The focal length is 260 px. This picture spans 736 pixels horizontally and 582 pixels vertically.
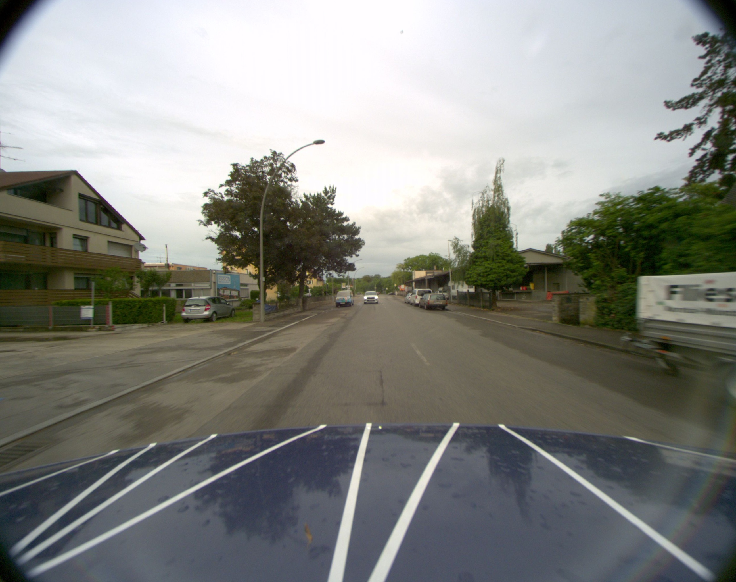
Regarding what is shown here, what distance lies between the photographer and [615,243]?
36.3 ft

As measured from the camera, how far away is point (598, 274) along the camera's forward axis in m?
11.1

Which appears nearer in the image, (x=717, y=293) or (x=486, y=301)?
(x=717, y=293)

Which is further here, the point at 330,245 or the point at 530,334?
the point at 330,245

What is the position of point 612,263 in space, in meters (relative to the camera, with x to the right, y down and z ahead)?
(10.44, -1.29, 11.10)

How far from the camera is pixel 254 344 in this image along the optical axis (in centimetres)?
908

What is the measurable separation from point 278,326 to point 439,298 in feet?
44.6

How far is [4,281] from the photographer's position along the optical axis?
1542 centimetres

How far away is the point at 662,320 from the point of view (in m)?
4.09

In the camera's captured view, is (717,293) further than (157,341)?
No

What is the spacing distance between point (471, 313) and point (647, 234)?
396 inches

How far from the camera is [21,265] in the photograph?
1518 cm

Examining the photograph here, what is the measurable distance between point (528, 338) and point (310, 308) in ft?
63.3

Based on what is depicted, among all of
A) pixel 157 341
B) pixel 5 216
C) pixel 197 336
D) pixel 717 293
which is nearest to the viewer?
pixel 717 293

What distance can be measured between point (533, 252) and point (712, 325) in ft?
118

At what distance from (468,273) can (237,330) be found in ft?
52.4

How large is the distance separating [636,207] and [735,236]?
520 centimetres

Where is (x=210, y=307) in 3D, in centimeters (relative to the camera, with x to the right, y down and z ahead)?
(-960, 83, 1563)

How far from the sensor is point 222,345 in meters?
8.92

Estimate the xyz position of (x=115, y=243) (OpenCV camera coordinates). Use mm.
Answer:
(-20275, -4057, 20671)

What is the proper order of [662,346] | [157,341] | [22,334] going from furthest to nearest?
1. [22,334]
2. [157,341]
3. [662,346]

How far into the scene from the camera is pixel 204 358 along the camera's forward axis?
23.5 ft

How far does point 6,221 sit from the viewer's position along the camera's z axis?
49.3 feet
